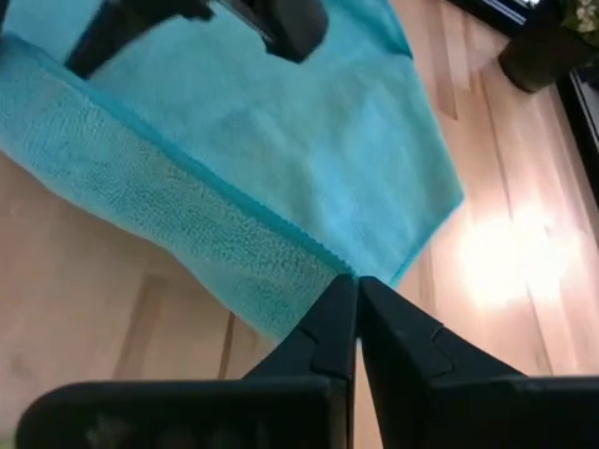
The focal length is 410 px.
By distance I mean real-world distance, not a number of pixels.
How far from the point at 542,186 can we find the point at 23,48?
1.339 feet

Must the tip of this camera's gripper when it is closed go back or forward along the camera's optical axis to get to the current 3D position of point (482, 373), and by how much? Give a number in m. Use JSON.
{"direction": "back", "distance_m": 0.051}

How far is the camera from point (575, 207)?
0.391m

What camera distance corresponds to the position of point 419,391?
0.059 metres

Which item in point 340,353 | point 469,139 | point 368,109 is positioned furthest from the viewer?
point 469,139

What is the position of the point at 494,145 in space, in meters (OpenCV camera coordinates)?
(0.188, -0.076, 0.378)

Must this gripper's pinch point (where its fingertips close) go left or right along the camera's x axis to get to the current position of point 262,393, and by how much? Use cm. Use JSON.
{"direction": "left", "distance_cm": 2.1}

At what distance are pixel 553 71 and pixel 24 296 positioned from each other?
0.502m

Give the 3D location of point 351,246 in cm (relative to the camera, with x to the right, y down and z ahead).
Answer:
(3.1, 1.3, 24.1)

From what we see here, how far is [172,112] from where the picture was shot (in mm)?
229

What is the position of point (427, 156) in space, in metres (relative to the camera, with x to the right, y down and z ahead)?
(0.100, -0.053, 0.311)

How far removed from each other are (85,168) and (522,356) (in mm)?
286

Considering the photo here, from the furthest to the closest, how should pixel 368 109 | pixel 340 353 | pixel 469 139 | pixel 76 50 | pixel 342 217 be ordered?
pixel 469 139 > pixel 368 109 > pixel 342 217 > pixel 76 50 > pixel 340 353

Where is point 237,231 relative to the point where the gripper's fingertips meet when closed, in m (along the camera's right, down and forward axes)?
(-0.039, -0.016, 0.035)

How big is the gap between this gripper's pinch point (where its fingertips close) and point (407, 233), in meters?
0.173

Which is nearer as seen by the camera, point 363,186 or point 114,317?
point 114,317

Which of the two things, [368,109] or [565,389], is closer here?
[565,389]

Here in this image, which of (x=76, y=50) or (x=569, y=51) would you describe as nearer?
(x=76, y=50)

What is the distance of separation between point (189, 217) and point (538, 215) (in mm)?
330

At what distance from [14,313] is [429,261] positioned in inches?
9.12

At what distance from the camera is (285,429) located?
3.7cm

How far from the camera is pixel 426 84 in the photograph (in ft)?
1.226

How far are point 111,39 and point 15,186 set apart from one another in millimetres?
82

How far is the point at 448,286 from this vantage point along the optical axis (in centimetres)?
27.4

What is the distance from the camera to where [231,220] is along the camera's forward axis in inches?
5.68

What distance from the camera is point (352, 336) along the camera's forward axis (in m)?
0.072

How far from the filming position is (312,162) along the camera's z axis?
0.830 ft
